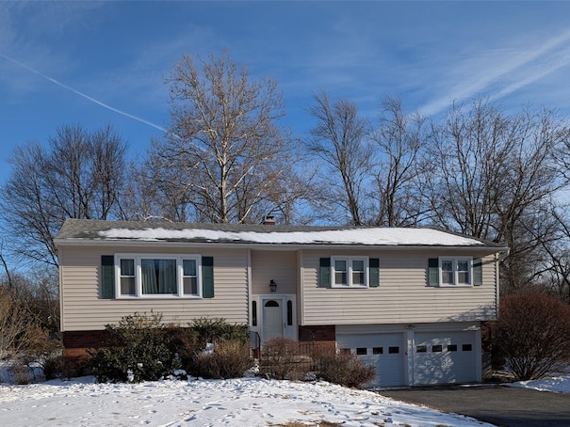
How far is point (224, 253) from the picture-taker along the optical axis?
58.1 feet

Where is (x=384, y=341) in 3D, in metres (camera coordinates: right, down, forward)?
(3.65, 4.70, 20.37)

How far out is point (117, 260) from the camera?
16478mm

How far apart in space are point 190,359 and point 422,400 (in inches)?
257

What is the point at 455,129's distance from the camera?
32.7m

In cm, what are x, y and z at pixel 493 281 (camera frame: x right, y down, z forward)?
(779, 256, 2089)

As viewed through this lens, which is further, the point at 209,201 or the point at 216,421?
the point at 209,201

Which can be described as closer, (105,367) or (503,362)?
(105,367)

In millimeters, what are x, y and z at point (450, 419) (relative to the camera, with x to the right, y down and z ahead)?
(3140, 3917, 10571)

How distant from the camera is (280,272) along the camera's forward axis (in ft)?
62.4

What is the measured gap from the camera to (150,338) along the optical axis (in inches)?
613

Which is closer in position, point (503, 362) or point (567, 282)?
point (503, 362)

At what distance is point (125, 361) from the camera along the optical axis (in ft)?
47.3

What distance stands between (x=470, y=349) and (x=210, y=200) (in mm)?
15284

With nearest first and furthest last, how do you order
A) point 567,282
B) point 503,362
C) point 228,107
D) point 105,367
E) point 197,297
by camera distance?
1. point 105,367
2. point 197,297
3. point 503,362
4. point 228,107
5. point 567,282

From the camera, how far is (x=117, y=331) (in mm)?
15636

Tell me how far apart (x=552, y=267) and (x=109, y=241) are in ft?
99.2

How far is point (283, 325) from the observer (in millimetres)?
18906

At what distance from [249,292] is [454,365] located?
883 centimetres

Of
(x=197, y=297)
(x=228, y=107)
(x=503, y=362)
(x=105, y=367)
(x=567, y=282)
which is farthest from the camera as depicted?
(x=567, y=282)

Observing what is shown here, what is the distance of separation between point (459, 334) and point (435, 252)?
3581 millimetres

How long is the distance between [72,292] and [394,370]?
11.6 meters

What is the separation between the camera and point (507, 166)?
102 ft
